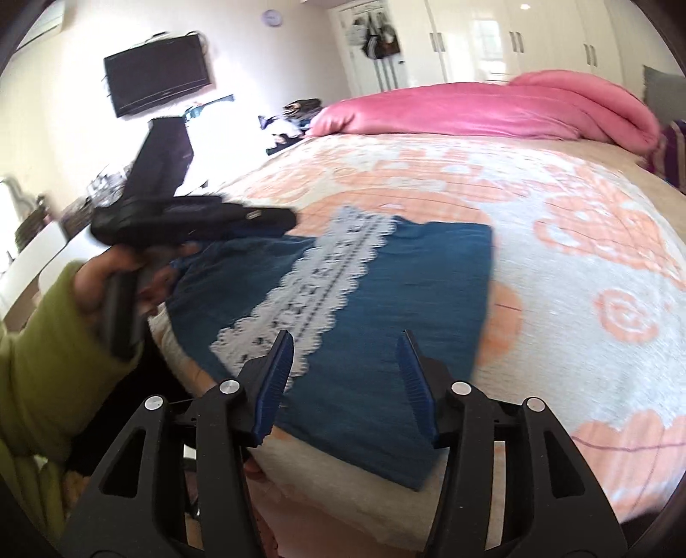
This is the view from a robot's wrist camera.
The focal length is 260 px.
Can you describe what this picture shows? A bedroom is seen from a gripper's camera, with dark blue fabric and a strip of white lace lying on a patterned bed while a person in a green sleeve holds a black device on the left.
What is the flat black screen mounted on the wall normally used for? It is normally used for watching shows and videos.
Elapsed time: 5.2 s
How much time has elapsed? The elapsed time is 5.2 s.
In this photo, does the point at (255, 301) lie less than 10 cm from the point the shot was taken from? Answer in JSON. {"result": false}
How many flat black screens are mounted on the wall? Just one.
